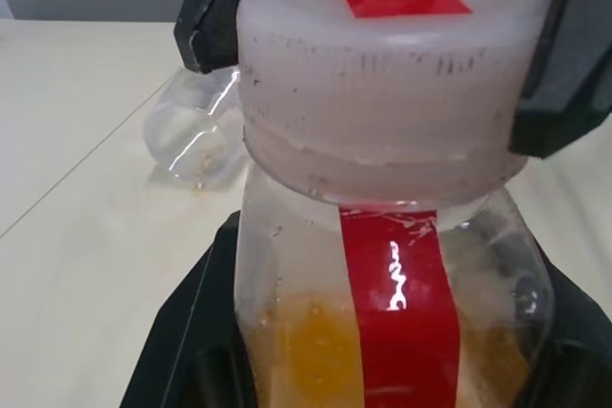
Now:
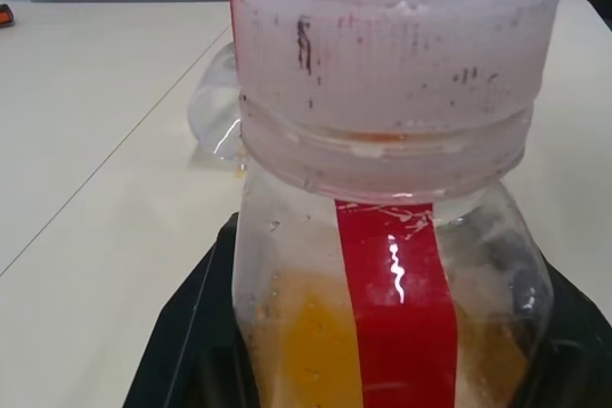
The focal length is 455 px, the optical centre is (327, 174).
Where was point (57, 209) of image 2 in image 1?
[9, 225]
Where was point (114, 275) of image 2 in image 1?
[57, 292]
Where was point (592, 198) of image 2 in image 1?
[536, 224]
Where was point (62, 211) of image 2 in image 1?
[13, 227]
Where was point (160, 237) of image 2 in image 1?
[108, 255]
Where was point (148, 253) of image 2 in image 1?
[94, 271]
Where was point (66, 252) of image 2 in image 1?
[12, 269]
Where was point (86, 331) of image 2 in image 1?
[20, 349]
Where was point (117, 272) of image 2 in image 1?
[61, 290]
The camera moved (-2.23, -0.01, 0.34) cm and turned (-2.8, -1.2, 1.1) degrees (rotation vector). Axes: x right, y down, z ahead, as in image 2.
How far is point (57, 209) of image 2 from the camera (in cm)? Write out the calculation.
In image 1: (9, 225)
Lens distortion: too large to triangulate
Depth ≈ 27.3 cm
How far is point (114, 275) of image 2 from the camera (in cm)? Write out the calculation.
In image 1: (57, 292)
Lens distortion: too large to triangulate
Depth ≈ 22.7 cm
